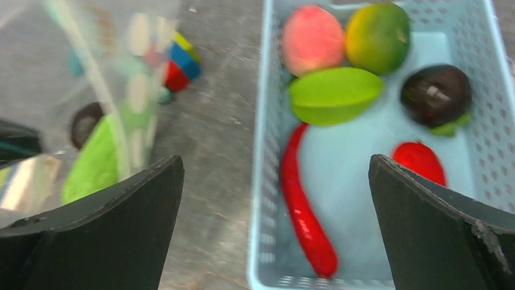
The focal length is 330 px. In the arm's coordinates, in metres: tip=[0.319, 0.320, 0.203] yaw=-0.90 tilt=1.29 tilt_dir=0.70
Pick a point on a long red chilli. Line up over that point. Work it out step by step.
Long red chilli: at (304, 206)
Where the gripper would land: (297, 210)
Offset right in the picture ≈ 0.006 m
Offset up in the picture ≈ 0.003 m
Picture right, in the arm's axes = (cos(yaw), sin(yaw)) = (cos(-0.90), sin(-0.90)) = (0.622, -0.783)
Picture up, in the arm's axes = (-sin(yaw), cos(yaw)) = (0.783, 0.622)
Move = offset right × picture right + offset up × picture up = 0.006 × (0.622, -0.783) + 0.003 × (0.783, 0.622) = (0.006, -0.003) m
Goal = tip + move = (0.319, 0.320) + (0.006, -0.003) = (0.325, 0.317) m
Distance to move = √(0.006² + (-0.003)²) = 0.007 m
Lined up to begin with (within 0.02 m)? 0.007 < 0.02, so yes
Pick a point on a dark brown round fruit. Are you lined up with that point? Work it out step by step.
Dark brown round fruit: at (435, 95)
Where the gripper would land: (297, 210)
Offset right in the picture ≈ 0.130 m
Offset up in the picture ≈ 0.096 m
Picture right, in the arm's axes = (cos(yaw), sin(yaw)) = (cos(-0.90), sin(-0.90)) = (0.622, -0.783)
Picture up, in the arm's axes = (-sin(yaw), cos(yaw)) = (0.783, 0.622)
Move = offset right × picture right + offset up × picture up = 0.130 × (0.622, -0.783) + 0.096 × (0.783, 0.622) = (0.156, -0.042) m
Goal = tip + move = (0.319, 0.320) + (0.156, -0.042) = (0.475, 0.278) m
Distance to move = √(0.156² + (-0.042)²) = 0.162 m
Lined up (within 0.02 m)? 0.162 ≥ 0.02, so no
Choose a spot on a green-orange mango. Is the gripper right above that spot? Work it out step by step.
Green-orange mango: at (377, 37)
Where the gripper would land: (297, 210)
Offset right in the picture ≈ 0.082 m
Offset up in the picture ≈ 0.152 m
Picture right, in the arm's axes = (cos(yaw), sin(yaw)) = (cos(-0.90), sin(-0.90)) = (0.622, -0.783)
Picture up, in the arm's axes = (-sin(yaw), cos(yaw)) = (0.783, 0.622)
Move = offset right × picture right + offset up × picture up = 0.082 × (0.622, -0.783) + 0.152 × (0.783, 0.622) = (0.170, 0.030) m
Goal = tip + move = (0.319, 0.320) + (0.170, 0.030) = (0.489, 0.350) m
Distance to move = √(0.170² + 0.030²) = 0.173 m
Lined up (within 0.02 m)? 0.173 ≥ 0.02, so no
